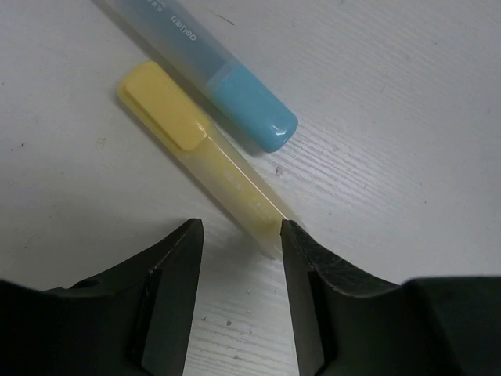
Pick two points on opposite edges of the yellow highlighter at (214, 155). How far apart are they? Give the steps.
Real span: about 2.4 cm
Endpoints: (194, 175), (229, 142)
Span in pixels = sqrt((229 - 194)^2 + (175 - 142)^2) = 48 px
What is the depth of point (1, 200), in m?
0.137
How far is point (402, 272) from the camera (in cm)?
18.4
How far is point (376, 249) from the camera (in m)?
0.179
